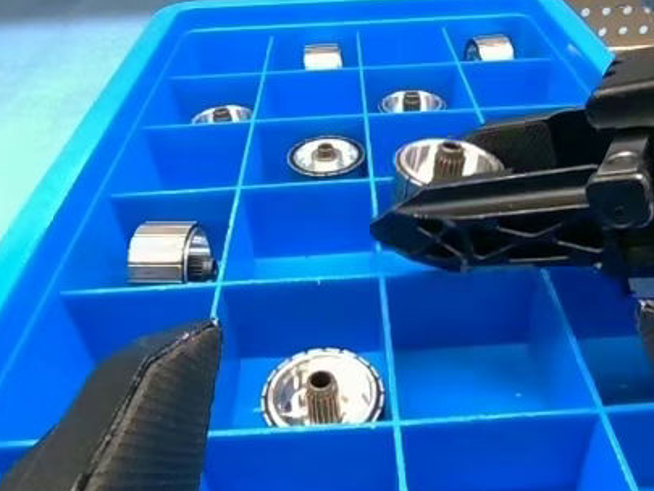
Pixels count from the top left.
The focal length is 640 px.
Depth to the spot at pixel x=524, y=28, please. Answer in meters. Close to 0.352 meters.
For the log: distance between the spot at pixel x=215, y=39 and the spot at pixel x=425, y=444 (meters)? It comes to 0.271 meters.
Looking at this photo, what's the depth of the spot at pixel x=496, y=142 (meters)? About 0.208 meters.
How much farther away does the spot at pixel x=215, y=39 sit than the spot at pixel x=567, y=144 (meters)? Looks like 0.157 meters.
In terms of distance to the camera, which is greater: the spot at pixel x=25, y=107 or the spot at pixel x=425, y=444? Looks like the spot at pixel x=25, y=107.
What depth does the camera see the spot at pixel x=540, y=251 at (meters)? I'd estimate 0.162 meters.
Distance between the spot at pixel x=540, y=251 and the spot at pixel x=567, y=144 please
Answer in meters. Just about 0.053 meters.
